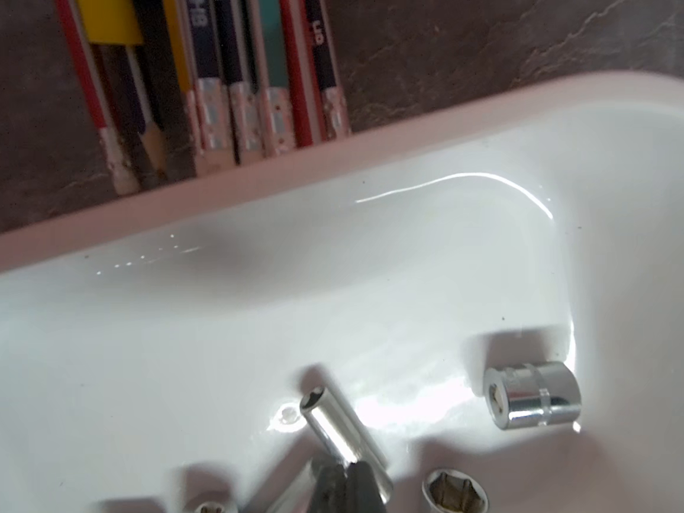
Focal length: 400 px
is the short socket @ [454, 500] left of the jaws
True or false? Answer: false
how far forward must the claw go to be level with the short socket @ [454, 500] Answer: 1.3 inches
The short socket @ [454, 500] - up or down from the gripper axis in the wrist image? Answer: down
